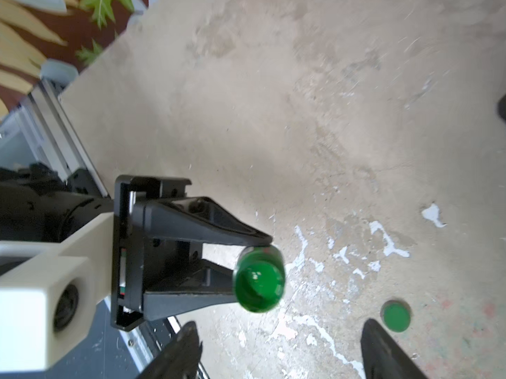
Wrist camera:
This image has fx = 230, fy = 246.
Could a parallel gripper set to 0.6 inches close around the paint jar seen at (258, 276)? Answer: no
Estimate the green lid seen at (396, 312)'s real width, not how big it looks in the image. Answer: 1.4 inches
How far from the camera would you say the paint jar seen at (258, 276) is? Answer: 5.4 inches
